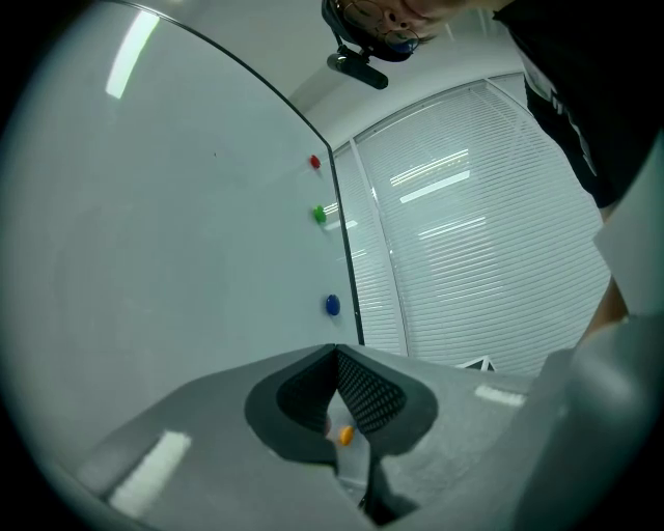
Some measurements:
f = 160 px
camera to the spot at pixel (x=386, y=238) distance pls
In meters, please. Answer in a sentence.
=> In this image, the depth of the spot at pixel (x=386, y=238) is roughly 0.774 m.
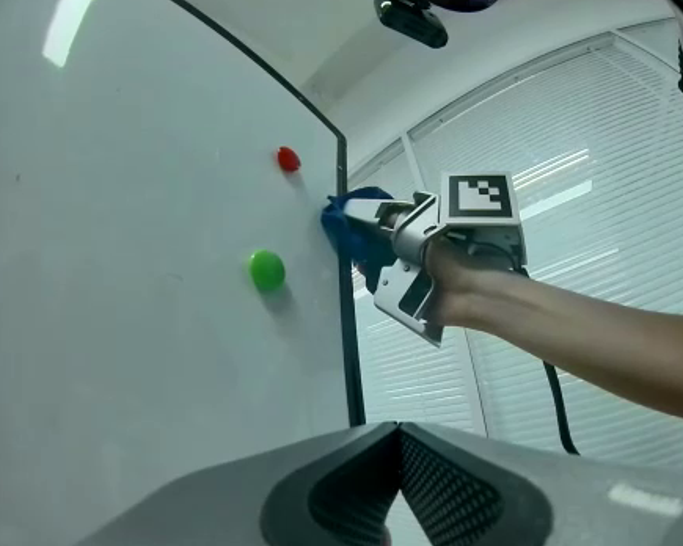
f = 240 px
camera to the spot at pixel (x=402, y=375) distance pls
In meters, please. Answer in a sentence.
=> In this image, the depth of the spot at pixel (x=402, y=375) is roughly 0.699 m.
